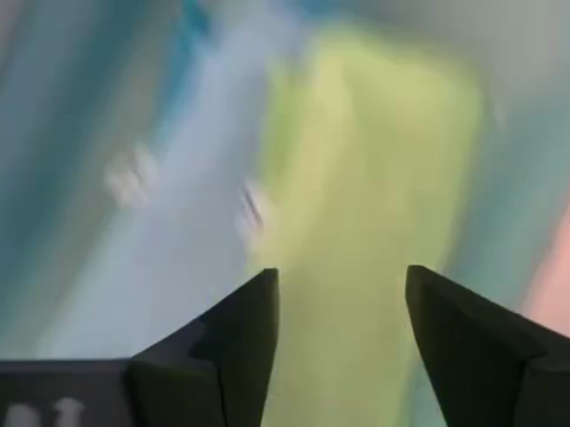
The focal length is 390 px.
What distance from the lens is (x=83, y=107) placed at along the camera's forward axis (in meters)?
0.21

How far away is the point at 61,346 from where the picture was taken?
0.664 ft

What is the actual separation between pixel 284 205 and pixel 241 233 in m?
0.03

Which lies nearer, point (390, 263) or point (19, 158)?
point (390, 263)

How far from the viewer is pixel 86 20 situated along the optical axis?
0.699 ft

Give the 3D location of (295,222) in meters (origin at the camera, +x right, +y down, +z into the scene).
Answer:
(0.005, 0.004, 0.180)

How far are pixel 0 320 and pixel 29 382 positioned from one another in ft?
0.72

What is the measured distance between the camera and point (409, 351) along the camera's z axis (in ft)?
0.55

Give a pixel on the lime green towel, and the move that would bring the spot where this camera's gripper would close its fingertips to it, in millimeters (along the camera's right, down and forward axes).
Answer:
[379, 166], offset (28, -42, 67)

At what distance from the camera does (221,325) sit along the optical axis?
0.230 ft

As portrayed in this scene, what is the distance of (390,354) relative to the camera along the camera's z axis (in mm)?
168

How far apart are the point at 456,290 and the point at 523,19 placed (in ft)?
0.50

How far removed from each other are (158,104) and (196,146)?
3.2 cm

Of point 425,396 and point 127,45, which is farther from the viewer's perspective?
point 127,45

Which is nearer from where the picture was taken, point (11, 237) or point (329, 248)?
point (329, 248)

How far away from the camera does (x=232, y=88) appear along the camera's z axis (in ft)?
0.63

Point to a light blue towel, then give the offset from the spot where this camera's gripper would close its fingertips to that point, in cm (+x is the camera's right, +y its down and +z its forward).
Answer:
[189,248], offset (-6.3, -0.3, 8.3)

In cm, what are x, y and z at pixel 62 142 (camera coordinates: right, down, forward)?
(-11.9, -3.8, 21.1)

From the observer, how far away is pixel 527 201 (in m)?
0.17
